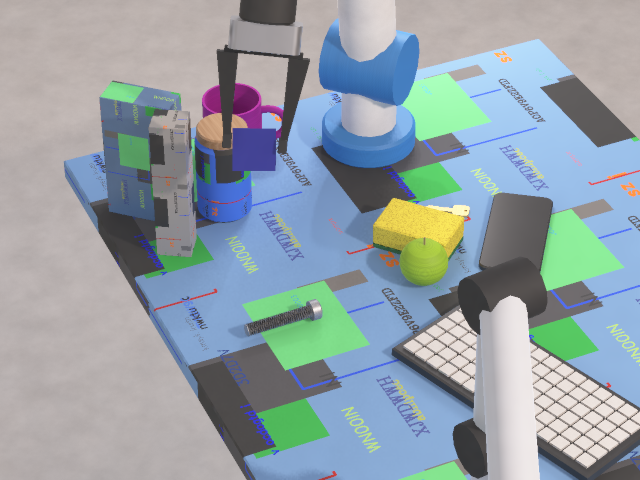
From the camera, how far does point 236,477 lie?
3.453m

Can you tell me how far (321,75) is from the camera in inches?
105.08

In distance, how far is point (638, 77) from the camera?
4.405 metres

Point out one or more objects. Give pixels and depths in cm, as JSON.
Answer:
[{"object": "bolt", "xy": [285, 318], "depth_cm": 244.8}, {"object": "sponge", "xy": [416, 225], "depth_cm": 256.0}]

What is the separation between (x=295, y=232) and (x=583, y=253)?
36.5 cm

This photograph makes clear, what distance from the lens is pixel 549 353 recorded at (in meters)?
2.401

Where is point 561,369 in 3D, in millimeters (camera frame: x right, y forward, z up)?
(280, 2374, -150)

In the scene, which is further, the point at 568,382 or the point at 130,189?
the point at 130,189

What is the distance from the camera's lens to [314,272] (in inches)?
100.18

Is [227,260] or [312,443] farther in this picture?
[227,260]

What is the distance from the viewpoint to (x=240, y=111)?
2.767m

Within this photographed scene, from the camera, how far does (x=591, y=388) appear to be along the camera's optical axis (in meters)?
2.348

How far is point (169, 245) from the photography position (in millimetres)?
2562

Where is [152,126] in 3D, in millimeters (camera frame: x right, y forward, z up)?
(-201, 2454, 136)

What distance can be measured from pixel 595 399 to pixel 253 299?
1.458 feet

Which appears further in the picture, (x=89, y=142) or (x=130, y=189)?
(x=89, y=142)

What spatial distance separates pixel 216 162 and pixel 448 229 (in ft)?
0.990

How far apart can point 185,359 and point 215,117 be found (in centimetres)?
34.1
